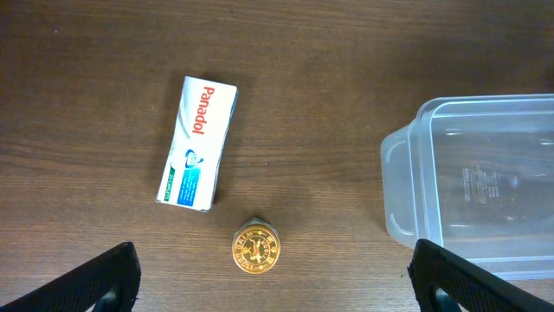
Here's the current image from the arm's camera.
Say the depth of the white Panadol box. 0.259 meters
